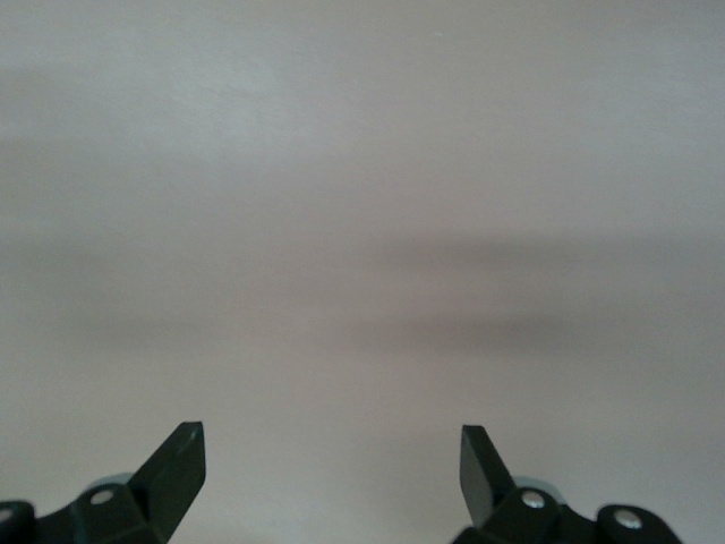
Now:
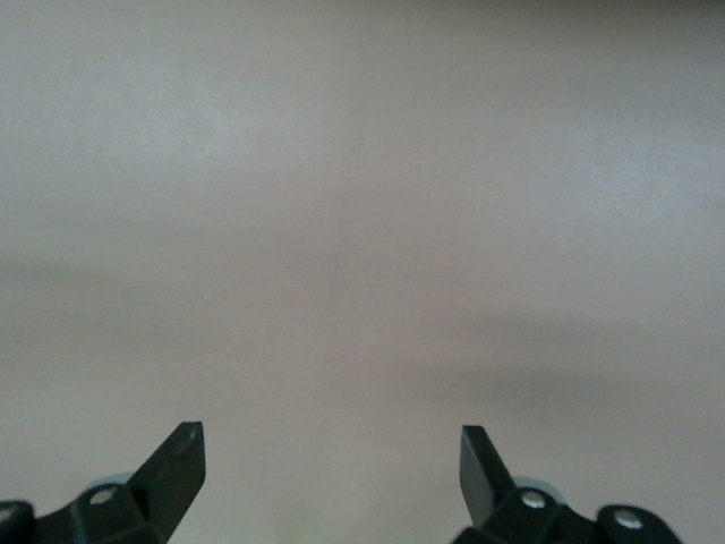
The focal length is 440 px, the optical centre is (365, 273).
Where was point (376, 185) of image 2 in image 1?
[638, 154]
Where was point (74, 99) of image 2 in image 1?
[213, 88]
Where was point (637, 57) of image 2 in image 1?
out of view
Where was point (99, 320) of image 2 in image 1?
[272, 371]
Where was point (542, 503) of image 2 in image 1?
on the gripper
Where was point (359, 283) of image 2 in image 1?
[613, 289]
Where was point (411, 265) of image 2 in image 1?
[686, 258]
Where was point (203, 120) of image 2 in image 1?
[391, 93]
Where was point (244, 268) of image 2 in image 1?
[457, 286]
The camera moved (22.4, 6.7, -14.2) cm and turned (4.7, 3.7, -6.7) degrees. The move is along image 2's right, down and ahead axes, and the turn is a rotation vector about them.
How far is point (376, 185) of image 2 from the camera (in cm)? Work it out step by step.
Match in image 1: (638, 154)
Lens distortion: small
Without the rotation = (638, 154) rotated by (-4.7, -3.7, 6.7) degrees = (606, 225)
Disparity in x = 606 - 376 = 230 px
Pixels from centre = 606 - 365 = 241 px
Depth = (focal length × move right - pixels from centre × move ahead) / disparity = (440 × 22.4 - 241 × (-14.2)) / 230 = (9856 - (-3422.2)) / 230 = 13278.2 / 230 = 57.7 cm
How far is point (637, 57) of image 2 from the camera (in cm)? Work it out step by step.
Match in image 1: out of view, so can't triangulate
Depth by eye ≈ 54.1 cm
